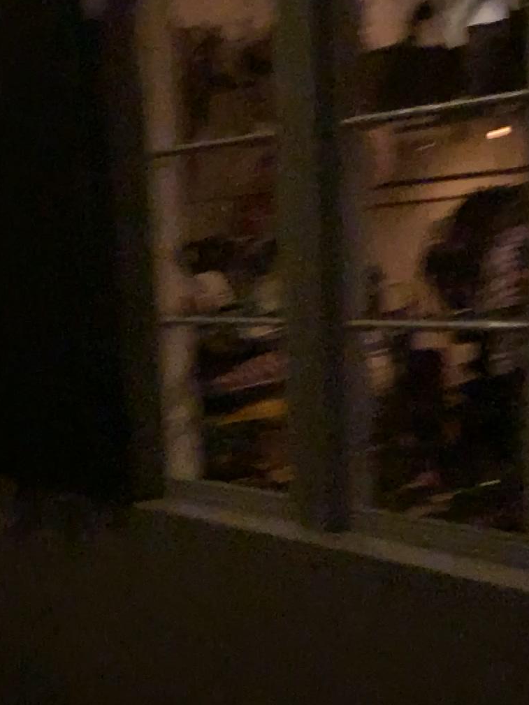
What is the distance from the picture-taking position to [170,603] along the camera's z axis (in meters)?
3.21

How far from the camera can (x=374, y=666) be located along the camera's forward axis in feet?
8.77

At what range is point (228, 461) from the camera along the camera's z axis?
3456 mm

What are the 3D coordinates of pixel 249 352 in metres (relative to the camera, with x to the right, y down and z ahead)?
(-0.05, 0.00, 3.41)

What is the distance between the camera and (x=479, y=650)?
96.2 inches

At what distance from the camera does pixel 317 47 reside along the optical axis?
271cm

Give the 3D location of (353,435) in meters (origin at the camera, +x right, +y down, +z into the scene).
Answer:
(0.22, 0.21, 2.75)

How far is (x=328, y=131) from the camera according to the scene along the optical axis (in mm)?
2733

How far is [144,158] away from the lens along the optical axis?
3.20 m

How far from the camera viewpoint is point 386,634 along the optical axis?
264 cm

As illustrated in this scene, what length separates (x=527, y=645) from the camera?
2.35 meters

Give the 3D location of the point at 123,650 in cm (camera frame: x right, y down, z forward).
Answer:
(-44, 92, 340)
